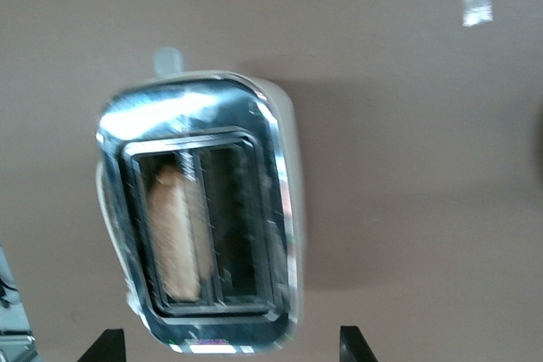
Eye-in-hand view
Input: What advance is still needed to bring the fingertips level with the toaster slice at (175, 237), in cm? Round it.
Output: 13 centimeters.
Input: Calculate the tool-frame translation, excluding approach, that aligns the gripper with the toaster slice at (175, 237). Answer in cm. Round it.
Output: Left by 5 centimeters; up by 2 centimeters.
